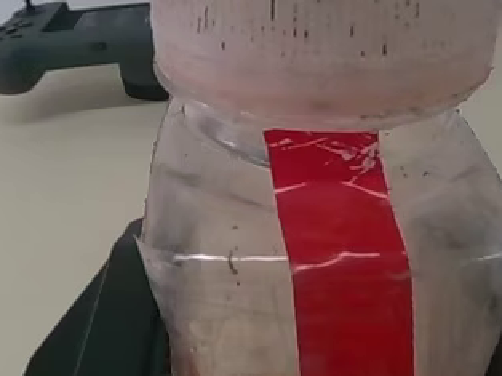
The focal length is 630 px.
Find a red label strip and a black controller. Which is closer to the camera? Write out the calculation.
Red label strip: pixel (342, 237), depth: about 5.9 cm
Black controller: pixel (48, 37), depth: about 37.0 cm
Comparison: 5.9 < 37.0
Closer: red label strip
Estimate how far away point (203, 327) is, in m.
0.064
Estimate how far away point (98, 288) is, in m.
0.071
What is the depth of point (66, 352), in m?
0.064
